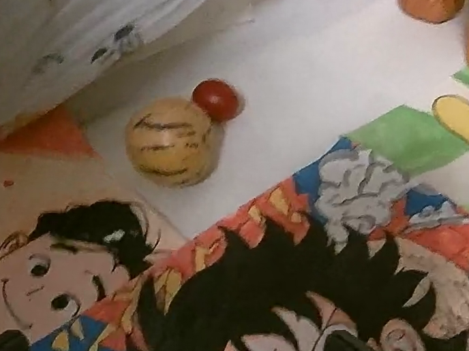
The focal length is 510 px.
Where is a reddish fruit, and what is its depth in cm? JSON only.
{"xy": [225, 103], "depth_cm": 33.8}
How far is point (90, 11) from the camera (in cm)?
30.4
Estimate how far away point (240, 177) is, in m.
0.314
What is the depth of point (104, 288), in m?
0.272
